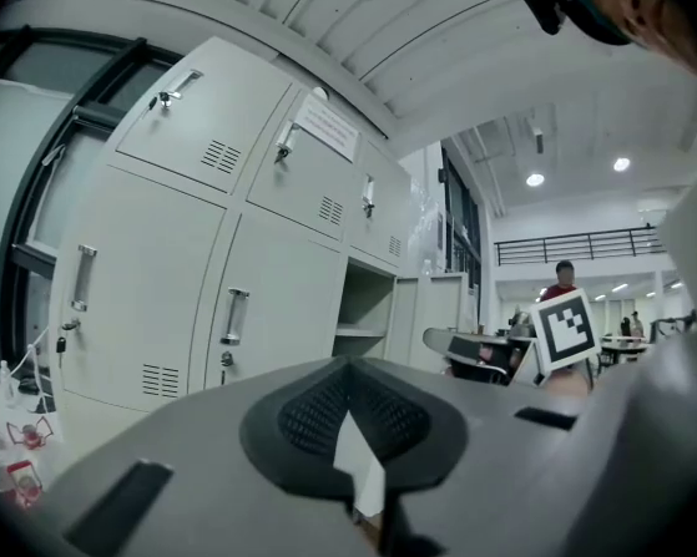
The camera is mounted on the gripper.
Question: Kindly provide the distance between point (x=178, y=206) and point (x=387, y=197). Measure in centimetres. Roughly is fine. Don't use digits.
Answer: Sixty-two centimetres.

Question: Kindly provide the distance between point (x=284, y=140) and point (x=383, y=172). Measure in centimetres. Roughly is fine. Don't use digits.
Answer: Thirty-nine centimetres.

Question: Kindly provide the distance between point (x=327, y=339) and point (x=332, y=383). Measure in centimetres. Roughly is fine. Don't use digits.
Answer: Thirty-nine centimetres.

